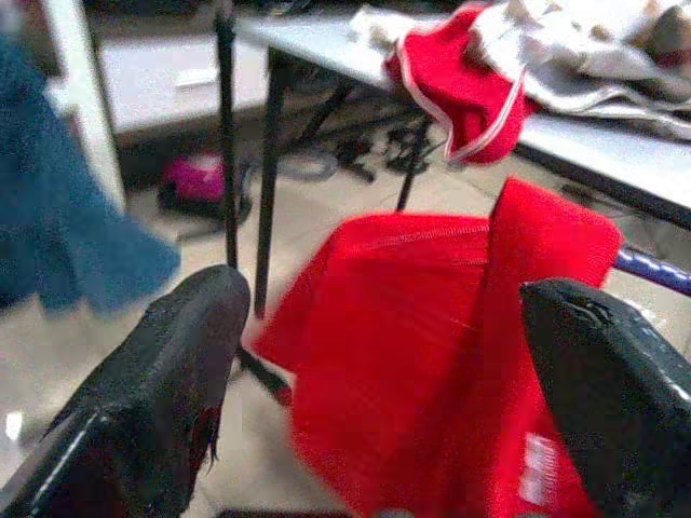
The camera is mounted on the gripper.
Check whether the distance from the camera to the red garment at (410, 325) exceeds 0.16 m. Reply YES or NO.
YES.
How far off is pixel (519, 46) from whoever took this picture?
The depth is 0.475 m.
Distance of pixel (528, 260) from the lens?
Approximately 0.208 m.
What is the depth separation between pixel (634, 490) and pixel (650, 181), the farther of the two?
Around 0.370 m, I think.
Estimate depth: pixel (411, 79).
Depth: 0.530 m.
